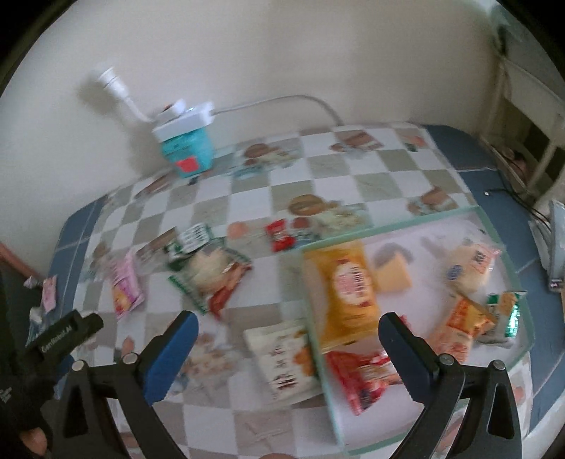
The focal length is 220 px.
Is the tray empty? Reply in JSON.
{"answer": "no"}
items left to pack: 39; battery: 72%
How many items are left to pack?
39 items
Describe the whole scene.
A table with a checked, patterned cloth stands against a pale wall, with several packaged items scattered on it. On the right is a white tray with a green rim holding more colourful packets, and a white and blue device sits at the back of the table. Black gripper parts show at the bottom of the view.
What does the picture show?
It shows black robotic grippers over a table with packaged items, some loose on a checked cloth and some in a green-rimmed tray.
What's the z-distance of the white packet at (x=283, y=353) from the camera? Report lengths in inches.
7.6 in
